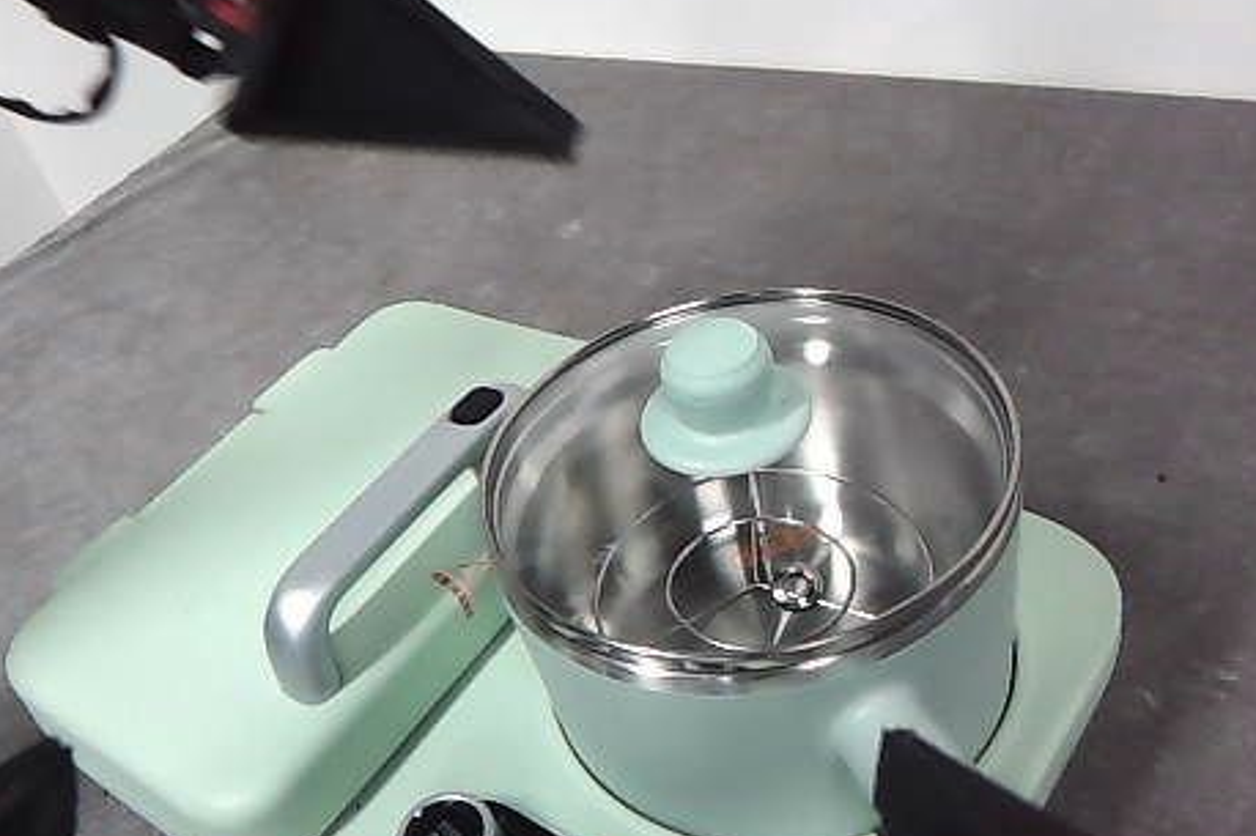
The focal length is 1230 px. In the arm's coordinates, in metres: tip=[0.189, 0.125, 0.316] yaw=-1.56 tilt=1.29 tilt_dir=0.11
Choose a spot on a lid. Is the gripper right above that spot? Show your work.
Lid: pixel (766, 481)
Spot straight below the gripper: below the image
Offset right in the image: about 0.043 m
Offset up in the image: about 0.210 m
Image right, in the arm's axes = (cos(yaw), sin(yaw)) = (cos(-1.56), sin(-1.56)) = (0.011, -1.000)
Image up, in the arm's axes = (-sin(yaw), cos(yaw)) = (1.000, 0.011)
Move = offset right * image right + offset up * image up = 0.043 * (0.011, -1.000) + 0.210 * (1.000, 0.011) = (0.210, -0.041) m
Target = tip + move = (0.189, 0.125) + (0.210, -0.041) = (0.399, 0.084) m
Distance to move = sqrt(0.210^2 + (-0.041)^2) = 0.214 m
Lined up (within 0.02 m)? 0.214 >= 0.02, so no
